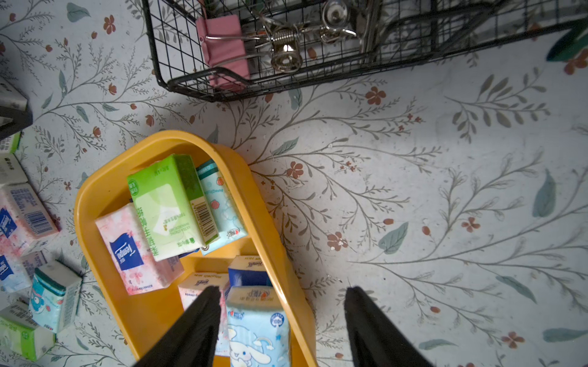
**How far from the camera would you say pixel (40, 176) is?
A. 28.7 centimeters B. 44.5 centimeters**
A. 28.7 centimeters

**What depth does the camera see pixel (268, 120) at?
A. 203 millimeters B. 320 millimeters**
A. 203 millimeters

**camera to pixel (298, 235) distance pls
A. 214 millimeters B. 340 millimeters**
A. 214 millimeters

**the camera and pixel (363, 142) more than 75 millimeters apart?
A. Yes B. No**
A. Yes

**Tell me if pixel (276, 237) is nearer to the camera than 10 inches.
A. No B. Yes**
B. Yes

